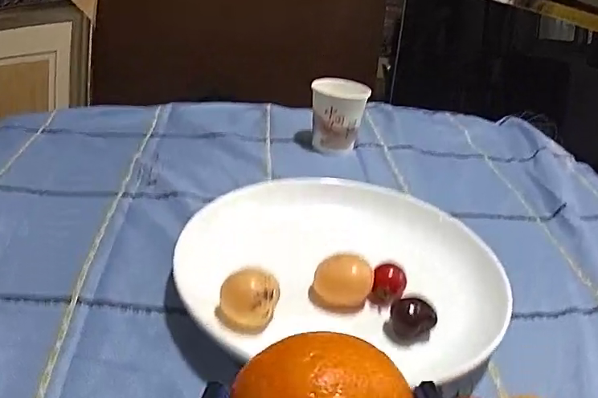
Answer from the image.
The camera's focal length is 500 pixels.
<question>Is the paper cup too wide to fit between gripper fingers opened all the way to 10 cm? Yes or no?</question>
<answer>No.</answer>
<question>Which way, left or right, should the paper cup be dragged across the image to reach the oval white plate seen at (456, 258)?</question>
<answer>Right.</answer>
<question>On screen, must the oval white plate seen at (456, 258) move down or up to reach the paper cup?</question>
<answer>Up.</answer>
